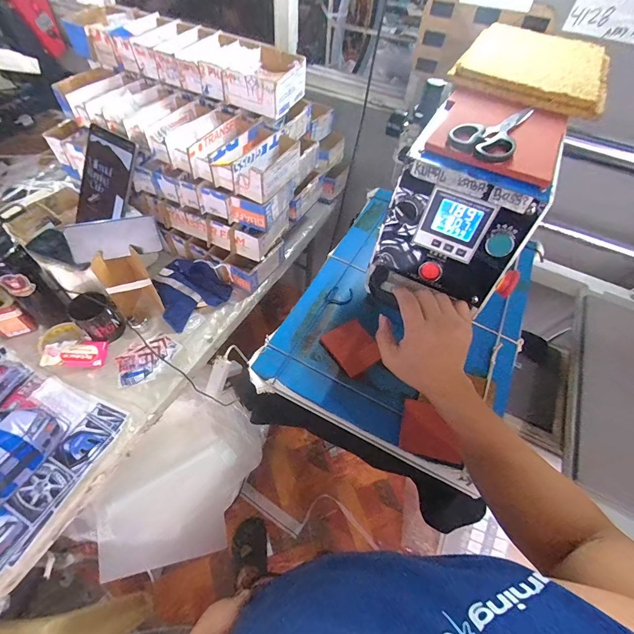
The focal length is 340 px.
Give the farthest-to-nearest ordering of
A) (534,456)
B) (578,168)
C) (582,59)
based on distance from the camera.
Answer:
(578,168), (582,59), (534,456)

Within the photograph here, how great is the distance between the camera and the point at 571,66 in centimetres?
48.5

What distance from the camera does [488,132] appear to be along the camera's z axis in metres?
0.392

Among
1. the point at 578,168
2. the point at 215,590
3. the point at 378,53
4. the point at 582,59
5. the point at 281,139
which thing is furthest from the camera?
the point at 378,53

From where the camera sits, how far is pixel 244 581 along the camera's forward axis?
1065 mm

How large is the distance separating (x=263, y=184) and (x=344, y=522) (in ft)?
3.971

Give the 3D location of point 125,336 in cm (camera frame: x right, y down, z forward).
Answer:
(-45.7, 4.7, 80.4)

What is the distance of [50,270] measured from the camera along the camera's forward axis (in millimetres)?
752

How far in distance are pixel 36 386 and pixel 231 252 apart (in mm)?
515

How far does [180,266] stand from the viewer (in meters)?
0.864

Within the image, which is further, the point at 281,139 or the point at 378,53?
the point at 378,53

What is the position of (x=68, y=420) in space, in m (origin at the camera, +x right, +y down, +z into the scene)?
(-0.505, 0.211, 0.685)

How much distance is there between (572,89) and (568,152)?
0.676ft

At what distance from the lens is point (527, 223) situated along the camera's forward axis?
13.94 inches

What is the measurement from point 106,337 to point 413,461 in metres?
0.705

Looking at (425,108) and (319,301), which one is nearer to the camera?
(425,108)

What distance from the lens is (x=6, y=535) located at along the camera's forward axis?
57.2 cm

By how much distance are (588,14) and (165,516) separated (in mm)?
1450

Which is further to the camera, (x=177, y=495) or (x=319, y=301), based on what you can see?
(x=177, y=495)

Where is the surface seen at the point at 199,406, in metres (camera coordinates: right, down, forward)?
(-0.361, 0.277, 1.039)

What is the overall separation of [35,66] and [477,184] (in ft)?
5.520

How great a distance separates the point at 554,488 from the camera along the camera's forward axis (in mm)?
357

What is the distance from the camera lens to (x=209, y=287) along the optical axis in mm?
857
